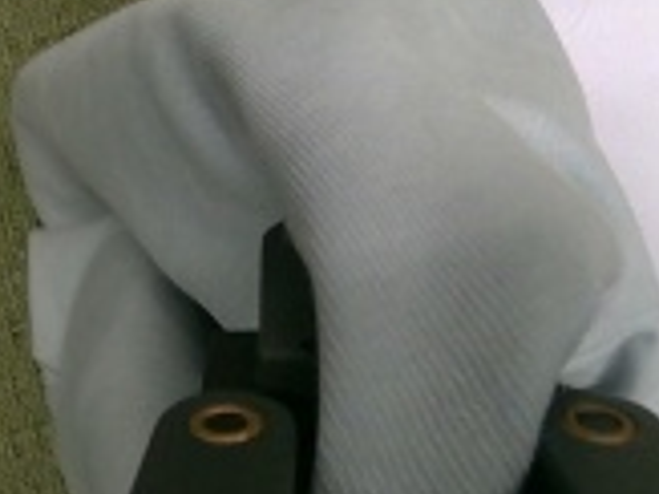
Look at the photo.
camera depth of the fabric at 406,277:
8 cm
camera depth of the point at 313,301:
9 cm
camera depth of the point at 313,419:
9 cm
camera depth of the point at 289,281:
9 cm
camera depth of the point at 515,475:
8 cm
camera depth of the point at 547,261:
8 cm
